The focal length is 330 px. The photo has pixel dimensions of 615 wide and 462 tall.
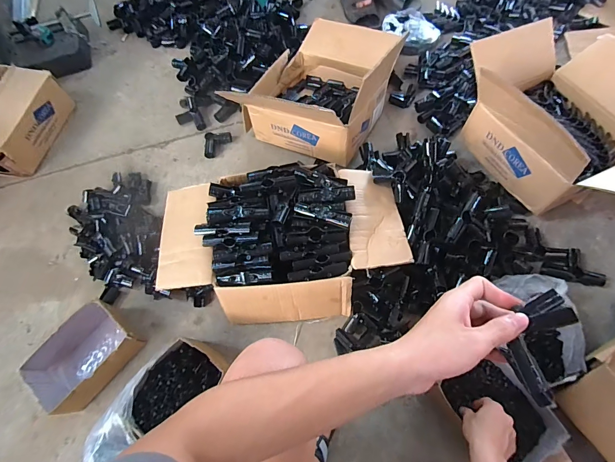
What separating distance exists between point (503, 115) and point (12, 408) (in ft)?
4.420

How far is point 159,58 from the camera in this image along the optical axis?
1.261 m

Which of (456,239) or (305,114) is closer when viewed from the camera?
(456,239)

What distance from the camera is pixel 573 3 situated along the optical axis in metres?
1.235

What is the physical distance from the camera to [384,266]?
0.736 meters

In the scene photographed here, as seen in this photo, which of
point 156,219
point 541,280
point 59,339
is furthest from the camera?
point 156,219

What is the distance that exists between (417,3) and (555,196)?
3.171 ft

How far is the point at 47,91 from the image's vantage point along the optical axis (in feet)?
3.474

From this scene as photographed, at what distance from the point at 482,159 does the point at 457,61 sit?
0.427 m

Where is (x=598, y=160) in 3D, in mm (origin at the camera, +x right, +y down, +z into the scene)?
(723, -175, 827)

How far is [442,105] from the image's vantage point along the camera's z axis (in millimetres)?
1042

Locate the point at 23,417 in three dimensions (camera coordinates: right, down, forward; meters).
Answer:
(-0.654, 0.427, 0.764)

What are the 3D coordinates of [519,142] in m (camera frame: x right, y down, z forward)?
(0.515, -0.215, 0.808)

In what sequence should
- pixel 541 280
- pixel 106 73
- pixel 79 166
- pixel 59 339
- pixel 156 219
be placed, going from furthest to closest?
pixel 106 73 > pixel 79 166 > pixel 156 219 > pixel 59 339 > pixel 541 280

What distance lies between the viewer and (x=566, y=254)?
821mm

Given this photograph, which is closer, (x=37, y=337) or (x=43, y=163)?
(x=37, y=337)

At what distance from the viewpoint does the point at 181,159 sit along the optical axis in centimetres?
105.0

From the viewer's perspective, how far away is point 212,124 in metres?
1.099

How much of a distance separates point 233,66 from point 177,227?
614mm

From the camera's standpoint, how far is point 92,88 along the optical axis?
3.942ft

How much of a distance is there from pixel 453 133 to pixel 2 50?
1.602 metres

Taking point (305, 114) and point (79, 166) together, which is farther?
point (79, 166)

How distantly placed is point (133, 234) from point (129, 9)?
1.017 metres
